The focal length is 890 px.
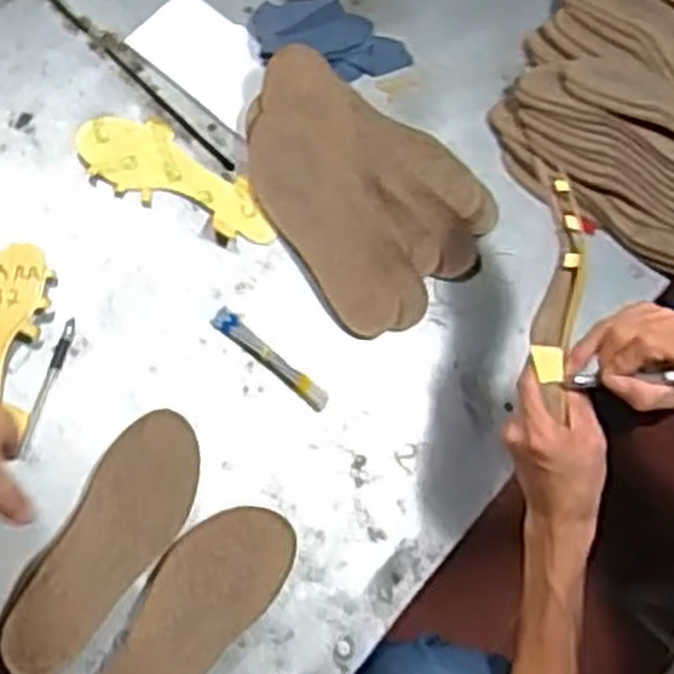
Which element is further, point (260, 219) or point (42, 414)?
point (260, 219)

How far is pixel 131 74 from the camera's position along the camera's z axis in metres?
0.916

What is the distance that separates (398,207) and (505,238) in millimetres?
125

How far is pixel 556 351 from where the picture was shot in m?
0.756

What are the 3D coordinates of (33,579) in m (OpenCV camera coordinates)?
(-0.256, 0.200, 0.753)

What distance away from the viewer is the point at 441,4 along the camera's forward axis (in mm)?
1035

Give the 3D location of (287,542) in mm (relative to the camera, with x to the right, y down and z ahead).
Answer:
(-49, 176, 828)

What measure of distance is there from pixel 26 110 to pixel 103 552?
44.7cm

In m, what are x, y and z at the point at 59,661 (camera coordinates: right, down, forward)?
(-0.228, 0.260, 0.748)

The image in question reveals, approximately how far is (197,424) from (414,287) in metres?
0.254

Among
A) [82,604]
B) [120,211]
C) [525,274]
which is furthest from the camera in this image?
[525,274]

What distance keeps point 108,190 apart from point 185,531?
13.26 inches

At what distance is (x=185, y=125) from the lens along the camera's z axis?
915 millimetres

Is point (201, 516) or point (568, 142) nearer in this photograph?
point (201, 516)

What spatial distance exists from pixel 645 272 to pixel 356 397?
339 mm

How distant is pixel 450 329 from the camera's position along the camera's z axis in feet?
3.050

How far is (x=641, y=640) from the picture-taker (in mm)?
1304

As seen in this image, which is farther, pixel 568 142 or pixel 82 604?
pixel 568 142

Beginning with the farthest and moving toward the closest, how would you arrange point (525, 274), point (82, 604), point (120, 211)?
point (525, 274)
point (120, 211)
point (82, 604)

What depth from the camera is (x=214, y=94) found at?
920 mm

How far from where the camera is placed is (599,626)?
1.330m

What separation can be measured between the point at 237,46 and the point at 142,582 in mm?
553

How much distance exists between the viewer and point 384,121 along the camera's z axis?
0.934 m
